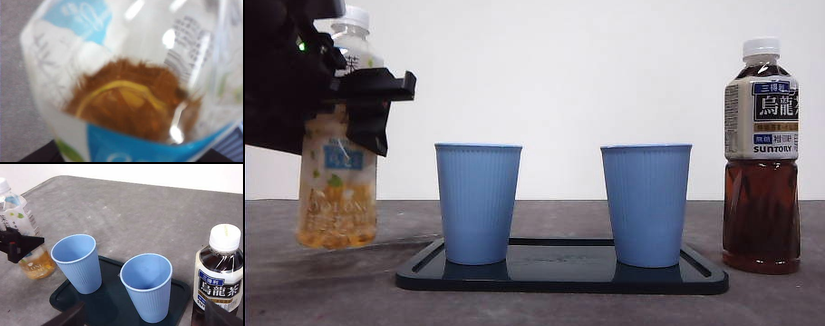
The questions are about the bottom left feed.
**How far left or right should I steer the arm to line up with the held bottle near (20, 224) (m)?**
0.226 to the left

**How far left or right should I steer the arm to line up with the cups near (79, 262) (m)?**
0.117 to the left

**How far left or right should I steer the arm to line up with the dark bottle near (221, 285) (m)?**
0.086 to the right

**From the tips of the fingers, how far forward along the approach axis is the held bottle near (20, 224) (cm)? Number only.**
27.4

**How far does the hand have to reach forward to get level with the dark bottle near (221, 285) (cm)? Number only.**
10.8

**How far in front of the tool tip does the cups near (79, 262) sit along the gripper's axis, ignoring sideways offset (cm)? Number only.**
23.9

